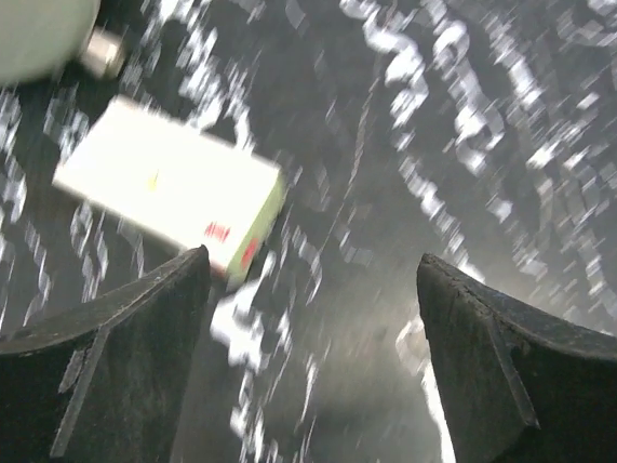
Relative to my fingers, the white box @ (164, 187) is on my left.
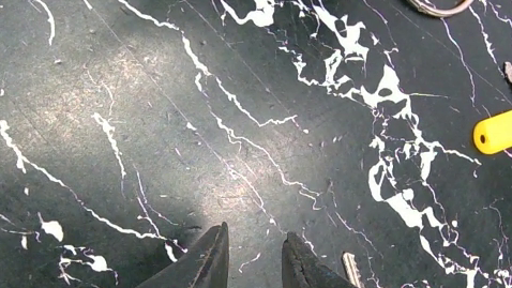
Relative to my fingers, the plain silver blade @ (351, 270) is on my right.
